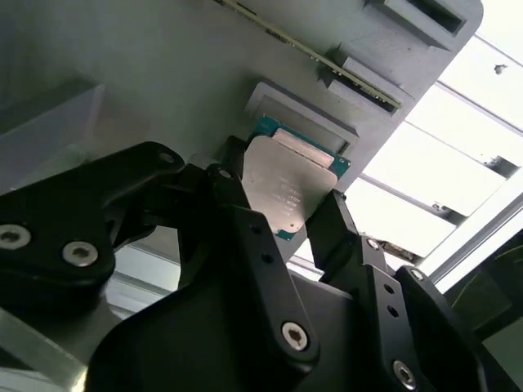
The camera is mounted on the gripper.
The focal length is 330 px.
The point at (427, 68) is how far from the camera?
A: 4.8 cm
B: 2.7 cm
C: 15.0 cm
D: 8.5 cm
C

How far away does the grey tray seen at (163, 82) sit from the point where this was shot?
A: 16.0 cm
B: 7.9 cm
A

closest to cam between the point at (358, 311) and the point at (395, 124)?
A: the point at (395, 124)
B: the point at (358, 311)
B

